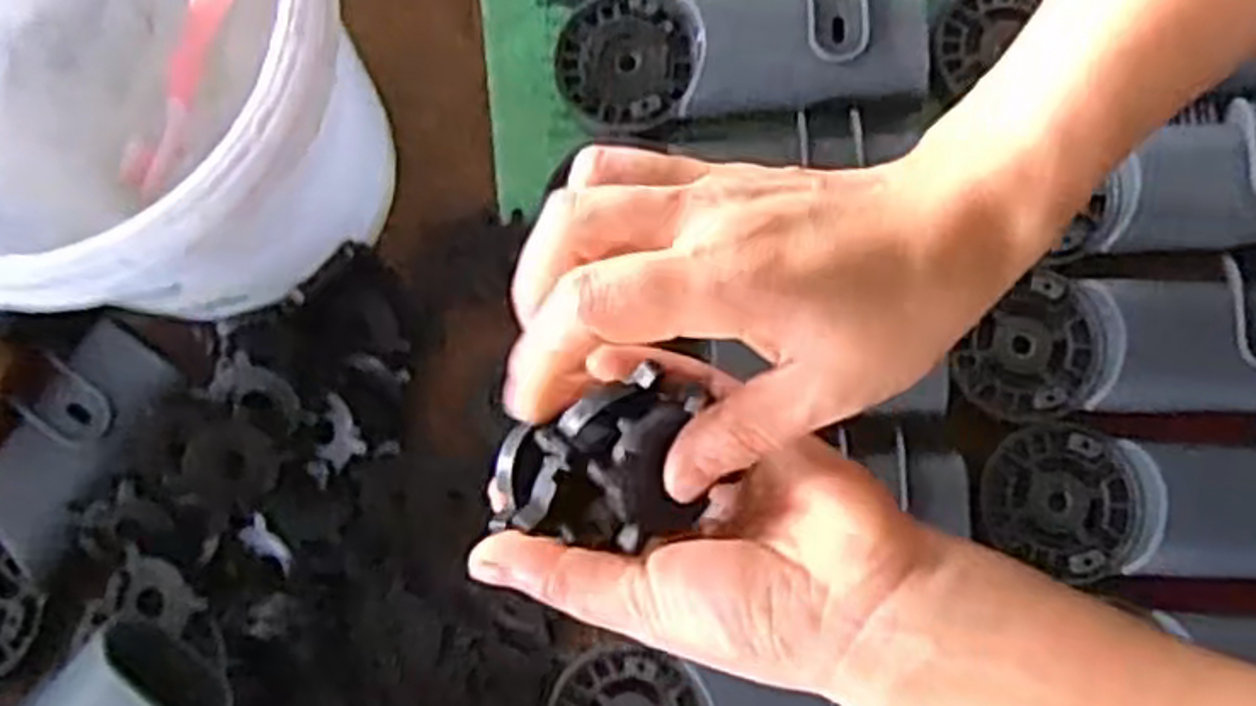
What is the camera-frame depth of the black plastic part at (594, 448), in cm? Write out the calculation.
Opposite edges: (488, 504), (703, 504)
Actual size across the view ≈ 6.3 cm
Apparent size = 703 − 488 = 215 px
Focal length ≈ 1130 px
Distance = focal length × actual size ÷ apparent size = 1130 × 6.3 ÷ 215 = 33.1 cm
